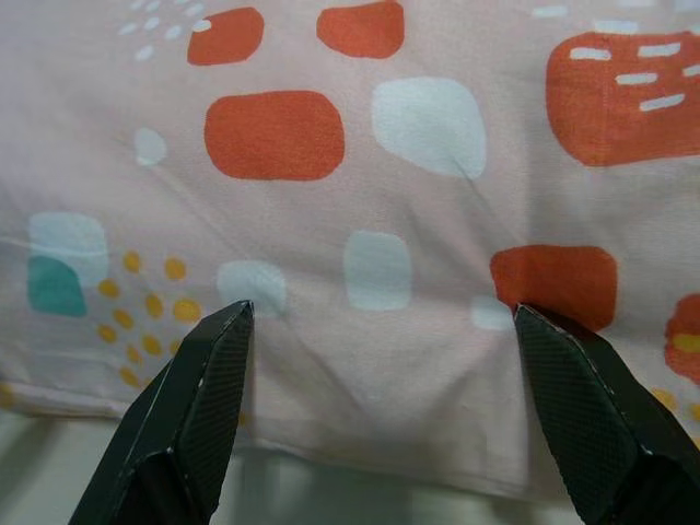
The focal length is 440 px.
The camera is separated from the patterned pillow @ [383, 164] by 10.1 centimetres.
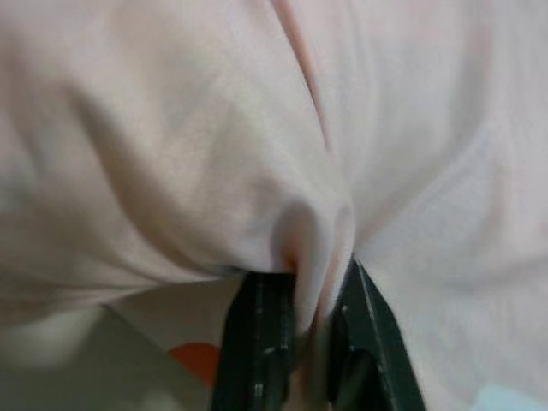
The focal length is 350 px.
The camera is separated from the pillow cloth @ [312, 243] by 6.9 centimetres.
